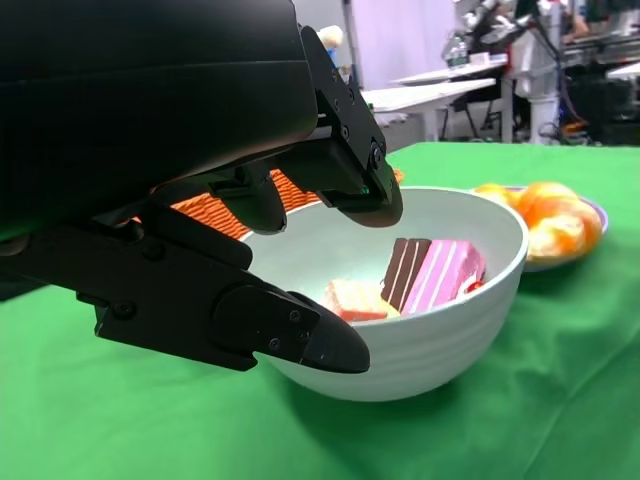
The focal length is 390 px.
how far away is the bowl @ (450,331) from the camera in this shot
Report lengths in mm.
186 millimetres
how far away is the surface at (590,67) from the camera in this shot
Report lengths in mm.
2653 millimetres
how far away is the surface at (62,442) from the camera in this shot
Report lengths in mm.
273 millimetres
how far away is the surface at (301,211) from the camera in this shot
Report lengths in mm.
351 millimetres
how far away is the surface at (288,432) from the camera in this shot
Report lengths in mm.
252 millimetres
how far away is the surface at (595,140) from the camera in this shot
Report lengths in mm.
2578 millimetres
